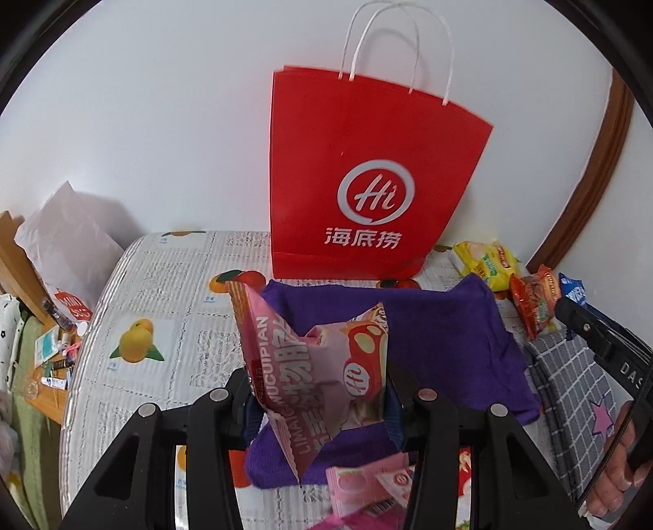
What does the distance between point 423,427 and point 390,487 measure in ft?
0.44

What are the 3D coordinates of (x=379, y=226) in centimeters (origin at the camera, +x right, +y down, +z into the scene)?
(6.7, -6.7, 28.8)

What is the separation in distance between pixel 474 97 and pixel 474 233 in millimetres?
291

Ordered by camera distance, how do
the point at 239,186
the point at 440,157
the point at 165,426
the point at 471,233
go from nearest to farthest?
the point at 165,426, the point at 440,157, the point at 239,186, the point at 471,233

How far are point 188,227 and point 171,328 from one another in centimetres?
20.7

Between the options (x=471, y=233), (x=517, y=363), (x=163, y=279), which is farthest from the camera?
(x=471, y=233)

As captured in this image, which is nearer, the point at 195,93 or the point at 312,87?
the point at 312,87

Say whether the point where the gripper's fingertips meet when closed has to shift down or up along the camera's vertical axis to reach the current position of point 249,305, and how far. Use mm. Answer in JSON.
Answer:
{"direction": "up", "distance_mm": 27}

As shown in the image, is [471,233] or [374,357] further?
[471,233]

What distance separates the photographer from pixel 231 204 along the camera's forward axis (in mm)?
376

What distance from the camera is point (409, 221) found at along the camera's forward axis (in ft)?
0.93

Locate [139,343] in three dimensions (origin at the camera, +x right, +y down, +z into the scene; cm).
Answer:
(-23.3, 7.5, 24.9)

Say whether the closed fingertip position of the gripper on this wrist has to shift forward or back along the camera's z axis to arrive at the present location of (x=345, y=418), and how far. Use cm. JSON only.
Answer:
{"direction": "back", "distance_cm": 4.8}

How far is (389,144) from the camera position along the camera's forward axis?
8.04 inches

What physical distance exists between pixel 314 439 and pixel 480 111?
1.467 ft

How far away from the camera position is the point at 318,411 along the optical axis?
0.261 feet

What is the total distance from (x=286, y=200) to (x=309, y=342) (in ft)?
0.67

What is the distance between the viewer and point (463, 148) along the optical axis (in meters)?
0.20

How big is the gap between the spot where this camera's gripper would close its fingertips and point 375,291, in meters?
0.20

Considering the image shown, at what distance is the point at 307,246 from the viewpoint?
30.9 centimetres

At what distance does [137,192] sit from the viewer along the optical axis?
1.068ft

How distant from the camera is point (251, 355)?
0.08 meters

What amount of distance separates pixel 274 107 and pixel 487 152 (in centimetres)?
36.2

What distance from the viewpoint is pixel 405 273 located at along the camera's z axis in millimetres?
370

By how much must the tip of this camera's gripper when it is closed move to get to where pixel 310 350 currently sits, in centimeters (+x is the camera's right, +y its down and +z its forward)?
(-0.4, -1.3, -5.1)

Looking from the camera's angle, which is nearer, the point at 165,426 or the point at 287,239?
the point at 165,426

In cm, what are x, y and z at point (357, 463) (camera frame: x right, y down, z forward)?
(3.0, 15.9, 17.8)
